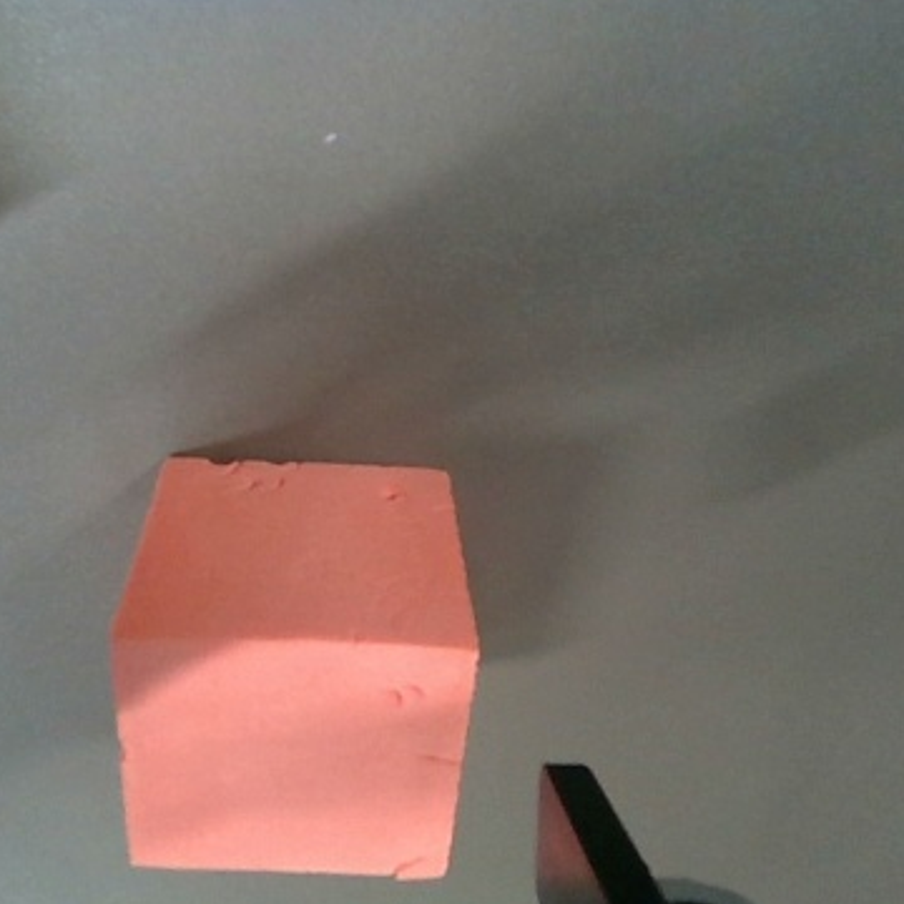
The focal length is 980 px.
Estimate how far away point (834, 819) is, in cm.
26.3
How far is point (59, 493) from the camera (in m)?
0.217
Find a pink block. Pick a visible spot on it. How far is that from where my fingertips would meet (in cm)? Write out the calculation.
Where the fingertips would meet: pixel (253, 813), depth ~ 16.4 cm
Pink block: pixel (292, 636), depth ~ 16.2 cm
Forward = object depth - fingertip depth = 16.2 - 16.4 = -0.2 cm
Right of the fingertips ~ 0.7 cm
Down from the fingertips ~ -3.1 cm
Total distance = sqrt(forward**2 + right**2 + down**2) = sqrt((-0.2)**2 + 0.7**2 + (-3.1)**2) = 3.2 cm
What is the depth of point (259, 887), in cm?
28.3
